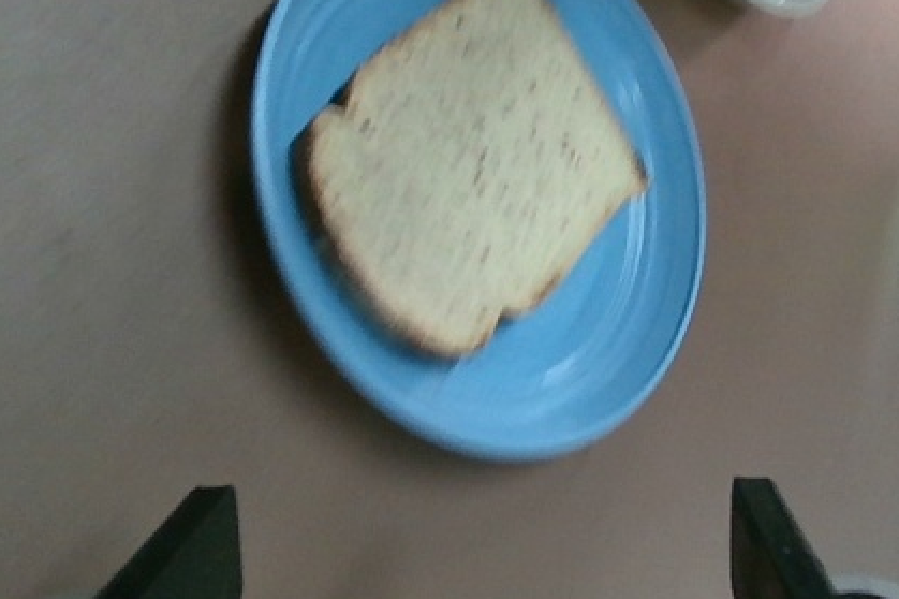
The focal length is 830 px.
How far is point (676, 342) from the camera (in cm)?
33.3
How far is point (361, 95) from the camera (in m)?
0.269
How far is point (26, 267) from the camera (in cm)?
21.0
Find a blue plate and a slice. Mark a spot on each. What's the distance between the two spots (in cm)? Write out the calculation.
Blue plate: at (571, 368), depth ≈ 31.5 cm
Slice: at (473, 164), depth ≈ 28.9 cm
Difference across the image ≈ 8.4 cm
Depth difference = 31.5 - 28.9 = 2.6 cm
Distance = √(difference across the image² + depth difference²) = √(8.4² + 2.6²) = 8.8 cm
